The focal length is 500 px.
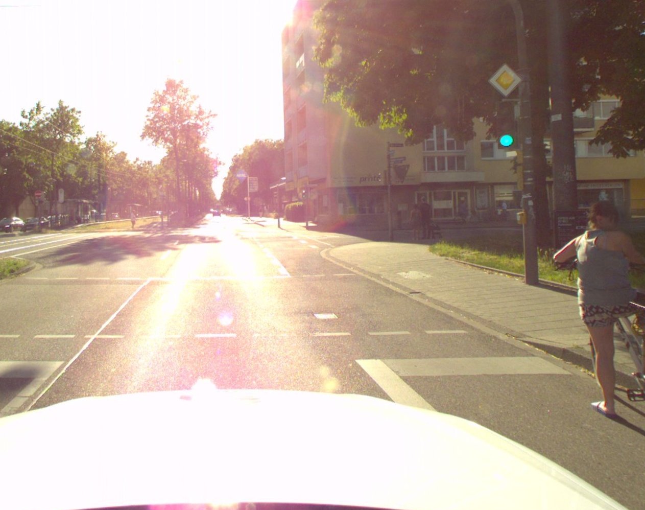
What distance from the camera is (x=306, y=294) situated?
876 centimetres

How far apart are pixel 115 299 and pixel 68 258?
26.4 feet

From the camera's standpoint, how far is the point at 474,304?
26.4ft

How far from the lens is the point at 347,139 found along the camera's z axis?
130 feet

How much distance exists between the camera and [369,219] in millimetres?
41786

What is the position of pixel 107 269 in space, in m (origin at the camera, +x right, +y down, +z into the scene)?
(-5.43, 0.42, 11.86)

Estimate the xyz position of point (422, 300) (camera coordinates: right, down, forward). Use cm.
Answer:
(151, 69, 858)

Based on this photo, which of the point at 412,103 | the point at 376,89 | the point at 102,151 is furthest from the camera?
the point at 102,151

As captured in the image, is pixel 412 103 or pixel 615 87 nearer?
pixel 615 87

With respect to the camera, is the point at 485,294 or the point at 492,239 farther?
the point at 492,239

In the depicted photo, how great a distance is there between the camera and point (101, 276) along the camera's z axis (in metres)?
10.7

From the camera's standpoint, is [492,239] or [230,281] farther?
[492,239]

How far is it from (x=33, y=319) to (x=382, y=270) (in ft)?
25.1

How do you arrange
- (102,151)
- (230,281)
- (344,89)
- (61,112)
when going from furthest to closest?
(102,151), (61,112), (344,89), (230,281)

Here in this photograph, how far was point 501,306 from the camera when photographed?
790 cm

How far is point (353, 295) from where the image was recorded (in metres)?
8.83

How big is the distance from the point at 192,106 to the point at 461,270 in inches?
1637

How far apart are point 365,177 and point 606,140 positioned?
29917mm

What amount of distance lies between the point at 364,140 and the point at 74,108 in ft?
90.6

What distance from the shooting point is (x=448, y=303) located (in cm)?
823

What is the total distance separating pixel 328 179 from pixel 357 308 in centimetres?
3306

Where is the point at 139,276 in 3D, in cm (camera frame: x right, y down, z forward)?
(-413, 53, 1070)

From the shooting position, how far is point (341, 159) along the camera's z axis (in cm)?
3960
